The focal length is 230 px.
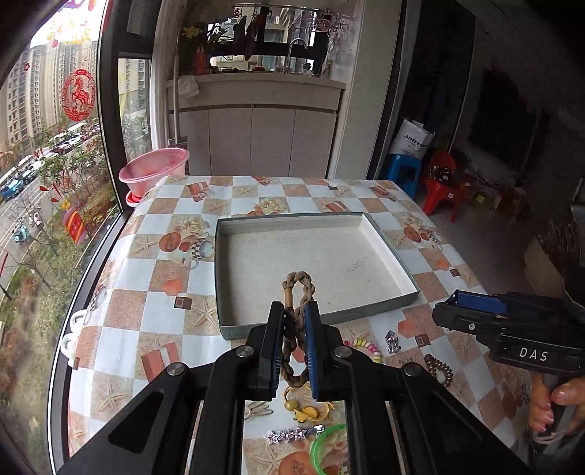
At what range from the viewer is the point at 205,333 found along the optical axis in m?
0.259

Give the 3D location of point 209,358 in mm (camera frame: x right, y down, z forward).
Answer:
(-102, 130, 233)

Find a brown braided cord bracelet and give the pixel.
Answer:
[297,292]

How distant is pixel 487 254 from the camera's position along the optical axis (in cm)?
149.8

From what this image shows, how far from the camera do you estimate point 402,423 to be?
4.8cm

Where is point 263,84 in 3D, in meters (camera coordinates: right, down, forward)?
(-0.198, -1.036, 1.130)

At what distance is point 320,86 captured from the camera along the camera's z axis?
46.70 inches

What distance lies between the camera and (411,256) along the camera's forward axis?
0.420 meters

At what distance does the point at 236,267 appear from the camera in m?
0.347

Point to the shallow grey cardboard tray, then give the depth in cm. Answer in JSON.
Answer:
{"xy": [380, 234], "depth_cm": 40.8}

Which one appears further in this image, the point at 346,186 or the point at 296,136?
the point at 296,136

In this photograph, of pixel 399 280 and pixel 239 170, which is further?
pixel 239 170

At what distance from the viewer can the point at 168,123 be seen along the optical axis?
3.830 feet

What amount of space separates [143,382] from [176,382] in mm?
224

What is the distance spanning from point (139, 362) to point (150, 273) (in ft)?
0.484

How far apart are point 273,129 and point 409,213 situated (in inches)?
46.89

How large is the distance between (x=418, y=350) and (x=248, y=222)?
354 mm

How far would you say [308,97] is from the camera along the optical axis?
4.058 feet
